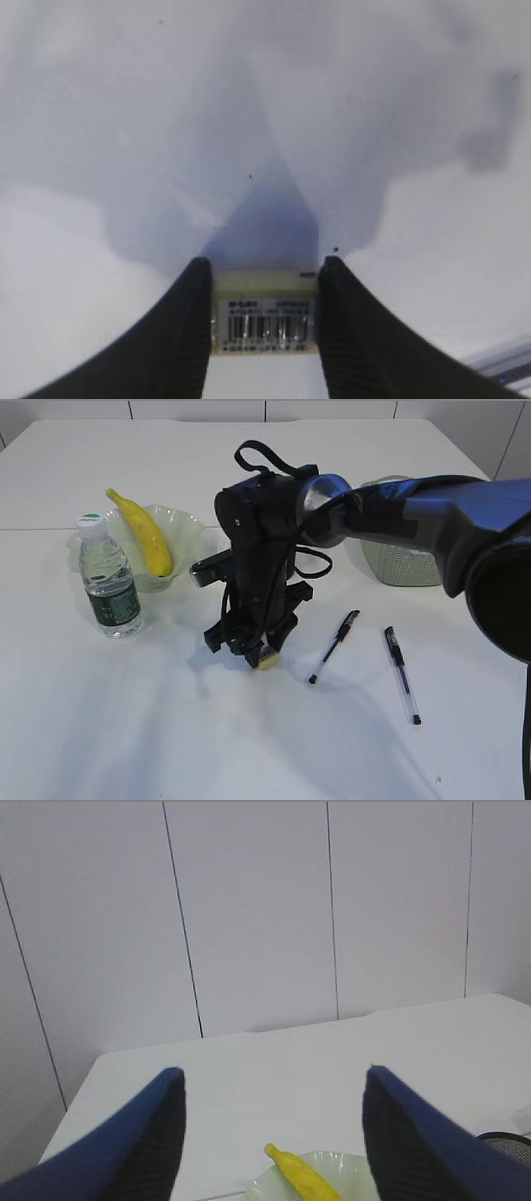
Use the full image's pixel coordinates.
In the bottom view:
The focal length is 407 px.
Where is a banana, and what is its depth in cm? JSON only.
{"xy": [303, 1172], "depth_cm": 53.8}
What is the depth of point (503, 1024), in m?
1.026
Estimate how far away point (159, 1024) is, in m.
1.110
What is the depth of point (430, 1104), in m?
0.748
